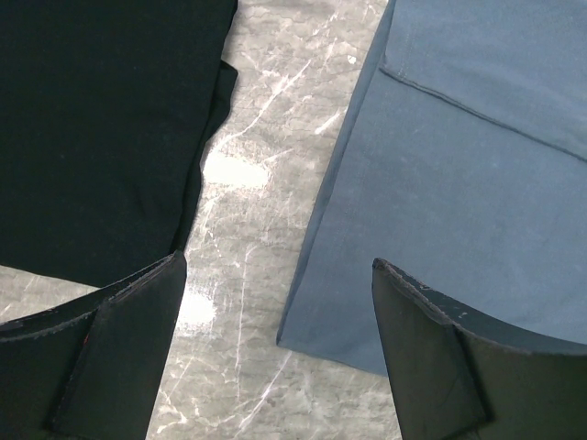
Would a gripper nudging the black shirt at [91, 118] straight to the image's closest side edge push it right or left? left
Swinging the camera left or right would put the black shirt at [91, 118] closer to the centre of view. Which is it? left
